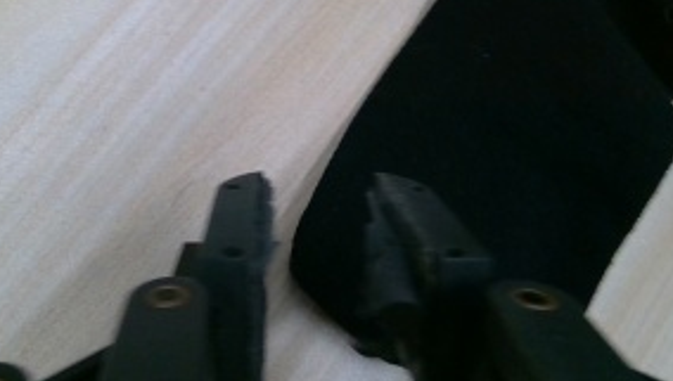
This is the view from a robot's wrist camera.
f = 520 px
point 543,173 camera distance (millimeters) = 161
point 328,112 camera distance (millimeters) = 151
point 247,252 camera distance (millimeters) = 79
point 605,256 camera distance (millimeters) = 167
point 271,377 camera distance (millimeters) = 128
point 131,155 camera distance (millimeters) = 130
